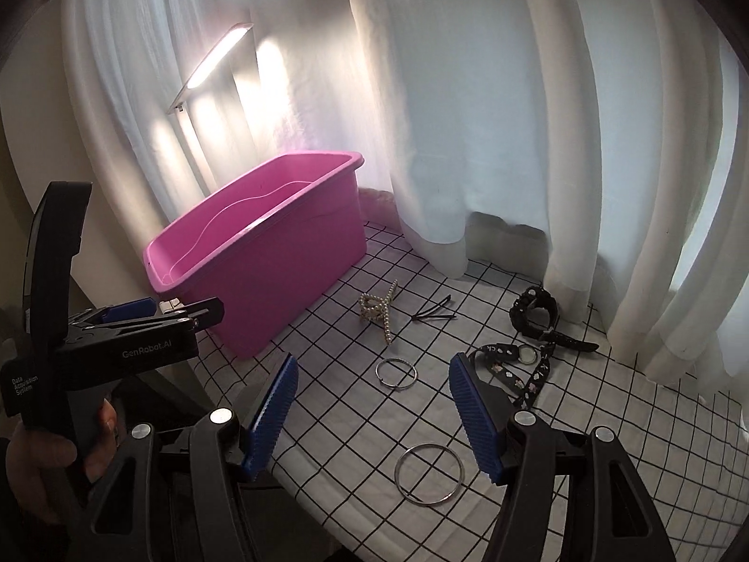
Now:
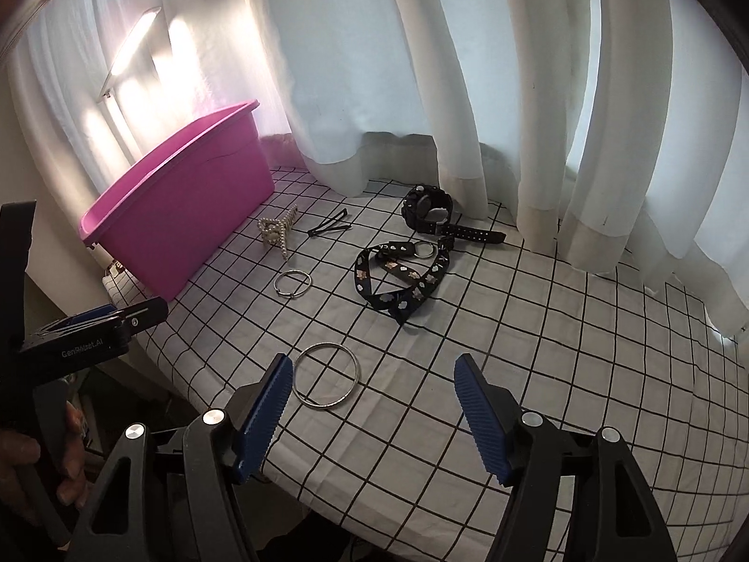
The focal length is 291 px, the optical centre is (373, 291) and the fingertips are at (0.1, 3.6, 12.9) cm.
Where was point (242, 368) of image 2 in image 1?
[341, 457]
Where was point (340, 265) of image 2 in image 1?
[447, 361]
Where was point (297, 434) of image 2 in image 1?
[398, 526]
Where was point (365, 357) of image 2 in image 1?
[470, 461]
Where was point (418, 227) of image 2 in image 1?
[525, 330]
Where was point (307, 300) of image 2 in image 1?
[413, 395]
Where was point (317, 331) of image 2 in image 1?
[424, 430]
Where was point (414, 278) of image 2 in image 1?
[520, 388]
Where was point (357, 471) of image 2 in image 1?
[451, 559]
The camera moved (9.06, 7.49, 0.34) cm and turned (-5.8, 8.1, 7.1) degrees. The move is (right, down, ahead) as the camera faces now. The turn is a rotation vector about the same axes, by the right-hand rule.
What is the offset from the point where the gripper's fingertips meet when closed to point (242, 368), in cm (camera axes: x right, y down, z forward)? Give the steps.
In image 1: (341, 457)
Lens distortion: too large to triangulate
Estimated depth ≈ 29.7 cm
Right of the camera ≈ -14.7 cm
Down from the camera ≈ 8.7 cm
Offset = (right, down, depth) − fingertips = (-14.7, 8.7, 29.7) − (0.1, 3.6, 12.9) = (-14.8, 5.1, 16.8) cm
Between the fingers? no
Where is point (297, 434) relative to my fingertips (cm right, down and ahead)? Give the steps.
In image 1: (398, 526)
Lens distortion: too large to triangulate
Estimated depth ≈ 24.4 cm
Right of the camera ≈ -7.2 cm
Down from the camera ≈ 13.4 cm
Offset = (right, down, depth) − fingertips = (-7.2, 13.4, 24.4) − (0.1, 3.6, 12.9) = (-7.3, 9.8, 11.5) cm
Between the fingers? no
